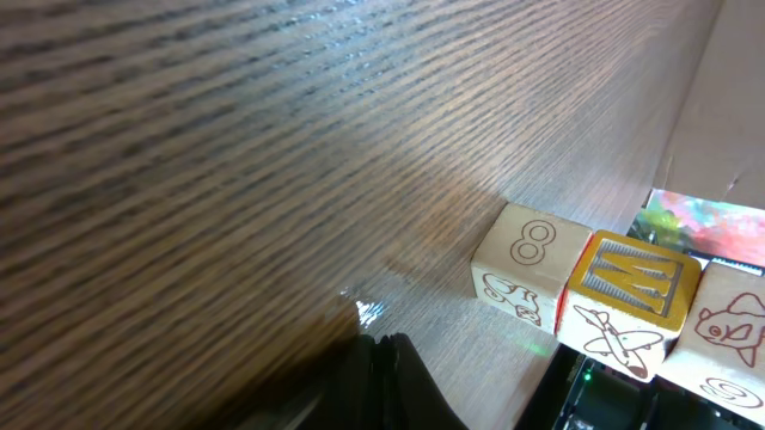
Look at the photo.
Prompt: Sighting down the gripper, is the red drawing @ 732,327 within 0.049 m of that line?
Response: No.

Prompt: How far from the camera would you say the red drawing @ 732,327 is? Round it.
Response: About 0.09 m from the camera.

